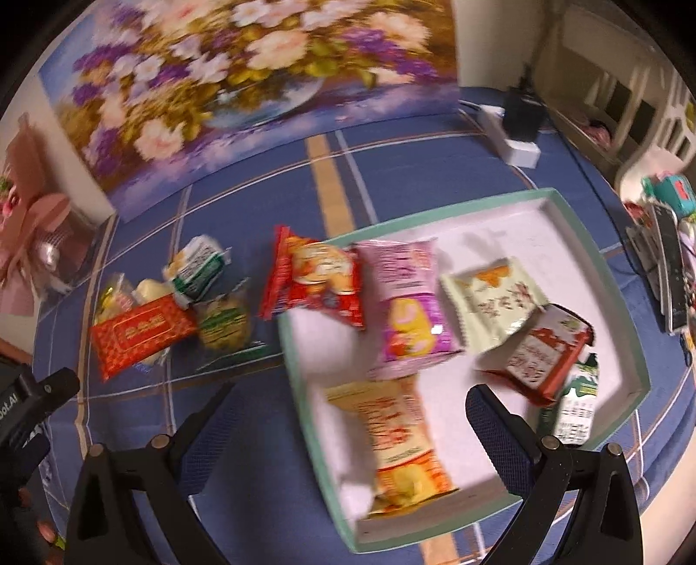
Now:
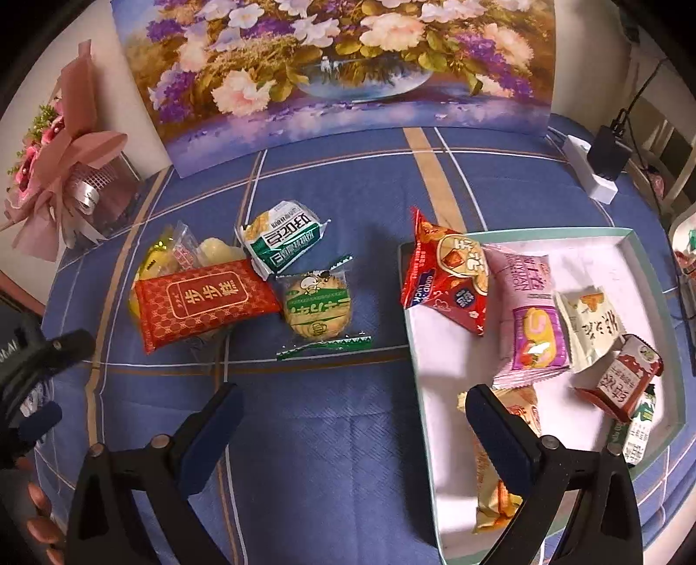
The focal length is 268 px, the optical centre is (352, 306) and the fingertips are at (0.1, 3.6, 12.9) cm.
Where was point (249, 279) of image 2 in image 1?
[172, 311]
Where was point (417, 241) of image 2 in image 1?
[280, 257]
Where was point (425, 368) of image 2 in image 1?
[311, 368]
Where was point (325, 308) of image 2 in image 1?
[226, 326]
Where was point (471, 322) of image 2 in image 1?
[347, 320]
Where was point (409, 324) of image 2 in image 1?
[281, 332]
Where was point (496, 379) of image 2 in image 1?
[368, 373]
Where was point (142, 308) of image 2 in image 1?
[96, 347]
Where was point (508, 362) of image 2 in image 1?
[379, 355]
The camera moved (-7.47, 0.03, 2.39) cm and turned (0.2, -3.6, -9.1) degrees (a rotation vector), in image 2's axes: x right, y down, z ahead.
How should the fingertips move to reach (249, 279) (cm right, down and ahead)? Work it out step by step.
Same point in image 1: (172, 311)
Lens distortion: too large to triangulate
Estimated depth ≈ 20.2 cm
Right of the camera ≈ -8.3 cm
Down from the camera ≈ -2.1 cm
From the fingertips = (right, down, depth) − fingertips = (-8.3, -2.1, 20.2) − (0.1, 3.6, 12.9) = (-8.4, -5.7, 7.3) cm
Between the fingers? no
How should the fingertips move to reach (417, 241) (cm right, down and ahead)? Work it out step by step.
Same point in image 1: (280, 257)
Lens distortion: small
With the camera's turn undone = (280, 257) rotated by (-0.2, 3.6, 9.1) degrees = (306, 249)
Shift in x = 306 − 417 = -111 px
Pixels from centre = 306 − 352 = -46 px
Depth = (focal length × move right − pixels from centre × move ahead) / shift = (268 × (-7.47) − (-46) × 2.39) / (-111) = (-2001.96 − (-109.94)) / (-111) = -1892.02 / (-111) = 17.0 cm
Right of the camera ≈ 4.3 cm
Down from the camera ≈ -4.3 cm
From the fingertips = (right, down, depth) − fingertips = (4.3, -4.3, 17.0) − (0.1, 3.6, 12.9) = (4.2, -7.9, 4.1) cm
Between the fingers? no
